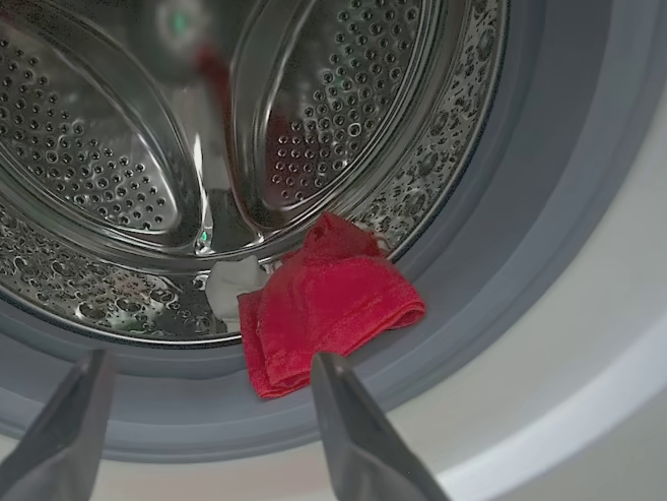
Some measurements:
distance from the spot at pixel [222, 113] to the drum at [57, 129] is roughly 16.9cm
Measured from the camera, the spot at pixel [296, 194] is 57.0cm away.
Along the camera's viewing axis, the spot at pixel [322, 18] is 49.2cm out.
